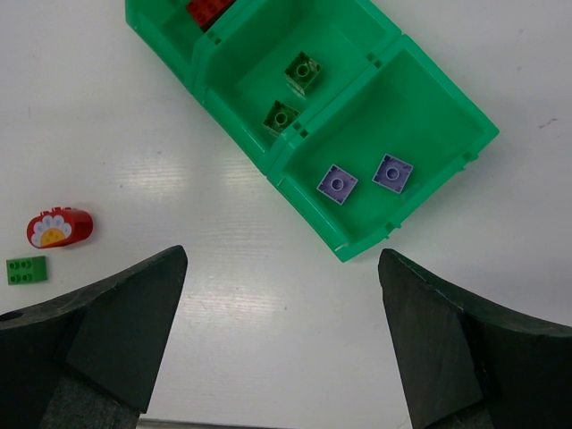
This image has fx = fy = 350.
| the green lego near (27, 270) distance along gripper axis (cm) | 13.3 |
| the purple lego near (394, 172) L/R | right |
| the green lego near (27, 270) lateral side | left |
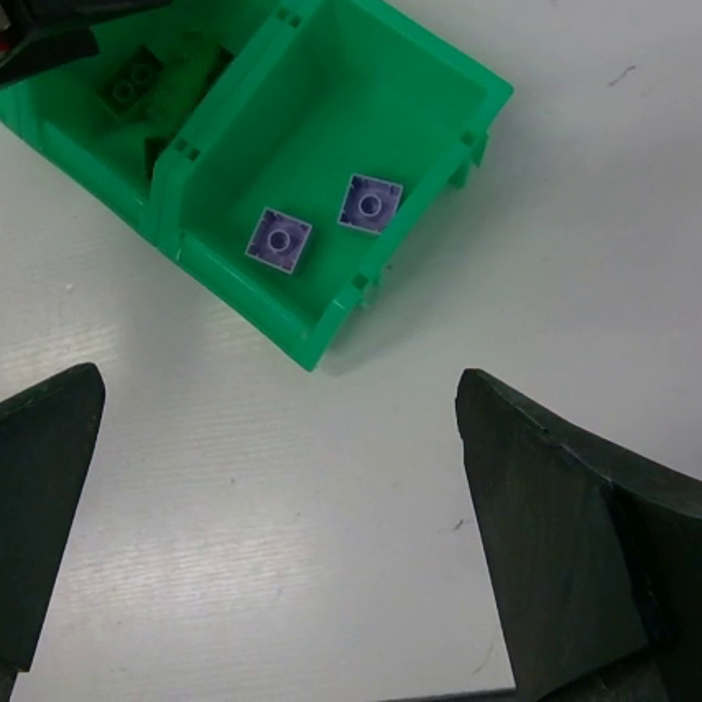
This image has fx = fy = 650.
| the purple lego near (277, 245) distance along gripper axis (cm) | 19.5 |
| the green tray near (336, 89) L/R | right |
